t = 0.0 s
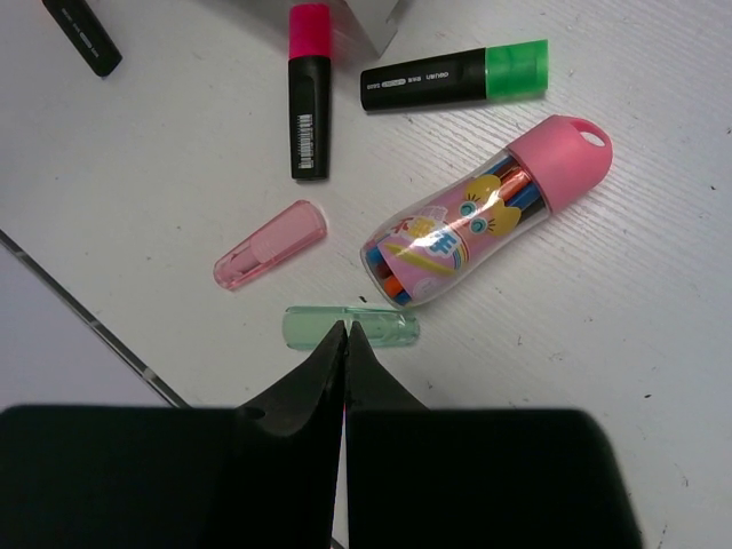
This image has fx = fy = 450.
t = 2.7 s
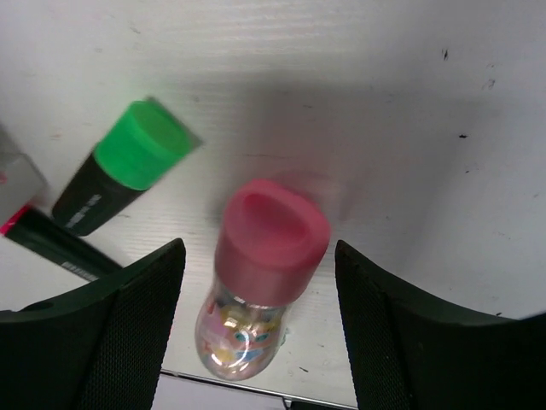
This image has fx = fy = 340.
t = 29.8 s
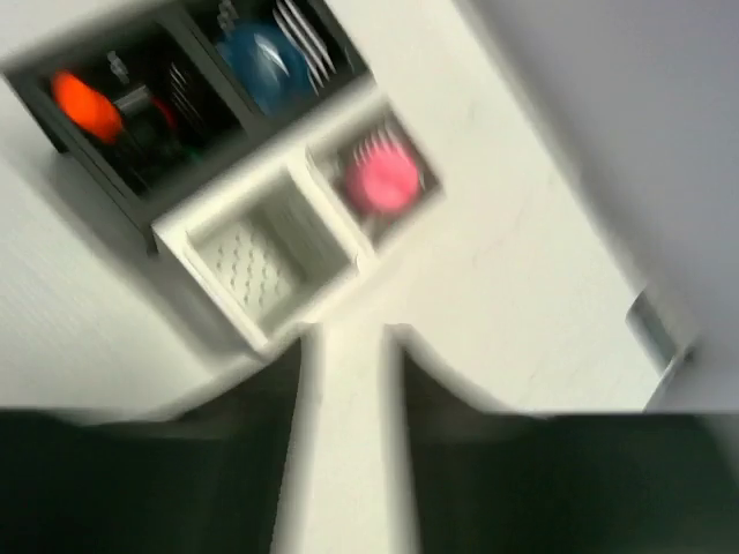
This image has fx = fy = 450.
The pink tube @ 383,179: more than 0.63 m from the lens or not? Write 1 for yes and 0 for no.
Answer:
0
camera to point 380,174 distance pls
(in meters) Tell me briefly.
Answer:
Point 380,174 is at a depth of 0.281 m.
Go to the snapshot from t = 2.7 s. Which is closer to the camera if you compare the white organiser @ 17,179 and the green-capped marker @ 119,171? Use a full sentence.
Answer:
The nearer to the camera, of the white organiser @ 17,179 and the green-capped marker @ 119,171, is the green-capped marker.
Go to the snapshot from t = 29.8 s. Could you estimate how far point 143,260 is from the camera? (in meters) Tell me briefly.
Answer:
Point 143,260 is at a depth of 0.363 m.
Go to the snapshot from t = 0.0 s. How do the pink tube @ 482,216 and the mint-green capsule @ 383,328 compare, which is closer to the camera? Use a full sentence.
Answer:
Comparing the pink tube @ 482,216 and the mint-green capsule @ 383,328, the smaller distance from the camera belongs to the pink tube.
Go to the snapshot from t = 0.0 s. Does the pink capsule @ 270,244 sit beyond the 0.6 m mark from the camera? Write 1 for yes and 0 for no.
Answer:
0
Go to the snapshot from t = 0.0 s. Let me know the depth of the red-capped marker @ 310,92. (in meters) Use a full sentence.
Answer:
The range from the camera to the red-capped marker @ 310,92 is 0.272 m.
